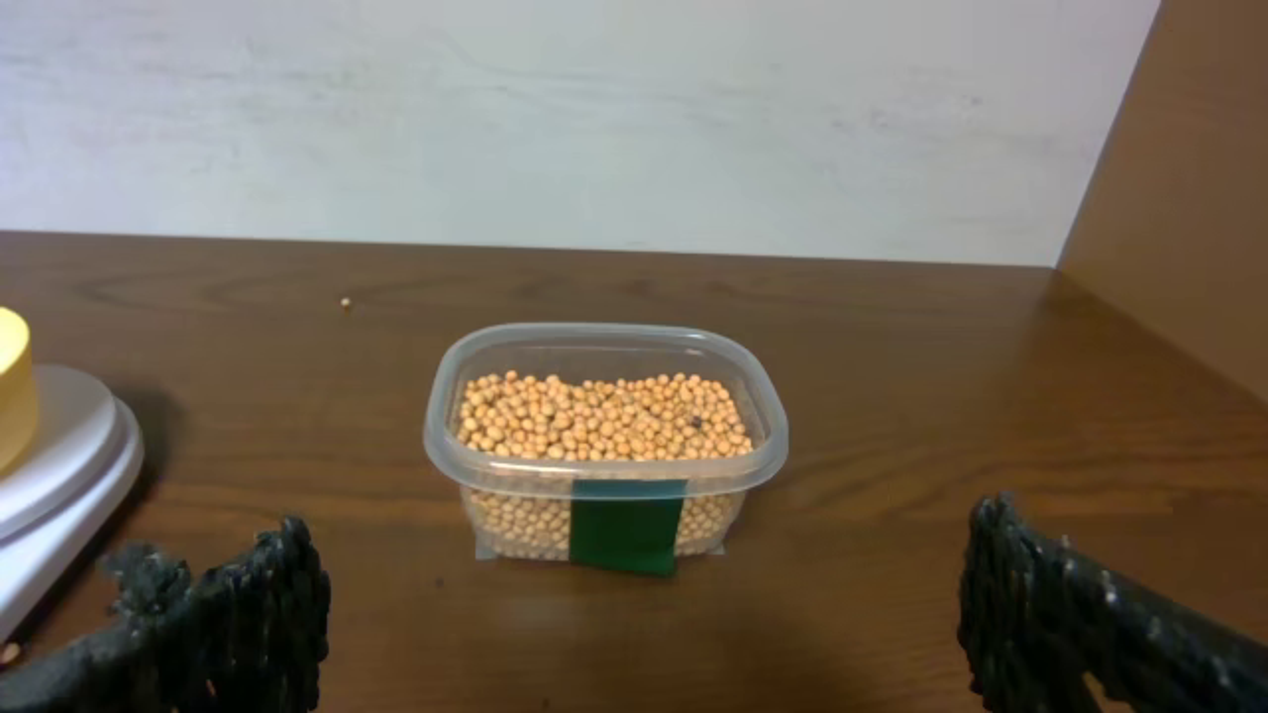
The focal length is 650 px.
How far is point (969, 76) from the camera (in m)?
0.57
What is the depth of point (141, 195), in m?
0.55
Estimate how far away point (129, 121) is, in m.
0.52
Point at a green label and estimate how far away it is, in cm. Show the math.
Pixel: (623, 527)
Endpoints: (571, 527), (676, 527)
Span in pixels = 676 - 571 = 105 px
Real span ≈ 4.4 cm
Depth = focal length · real span / span in pixels = 650 · 4.4 / 105 = 27.2 cm
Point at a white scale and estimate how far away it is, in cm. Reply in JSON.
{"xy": [64, 488], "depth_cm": 27.0}
